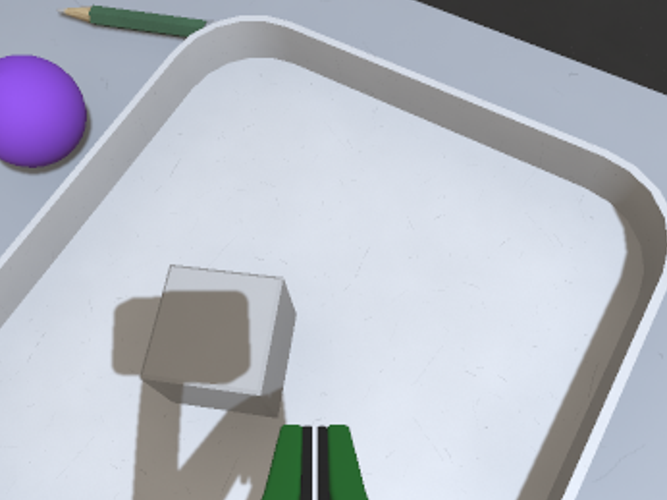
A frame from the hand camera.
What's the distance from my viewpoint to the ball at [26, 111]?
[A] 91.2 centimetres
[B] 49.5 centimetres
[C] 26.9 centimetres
[C]
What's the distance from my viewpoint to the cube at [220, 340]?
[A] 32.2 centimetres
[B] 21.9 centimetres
[B]
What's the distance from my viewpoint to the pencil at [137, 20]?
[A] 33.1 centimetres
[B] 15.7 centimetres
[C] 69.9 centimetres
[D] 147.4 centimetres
[A]
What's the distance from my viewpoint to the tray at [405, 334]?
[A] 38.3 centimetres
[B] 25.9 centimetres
[B]
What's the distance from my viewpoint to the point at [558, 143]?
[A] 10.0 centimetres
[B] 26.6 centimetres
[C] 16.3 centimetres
[B]
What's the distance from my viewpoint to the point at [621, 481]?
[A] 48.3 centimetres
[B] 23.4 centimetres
[B]
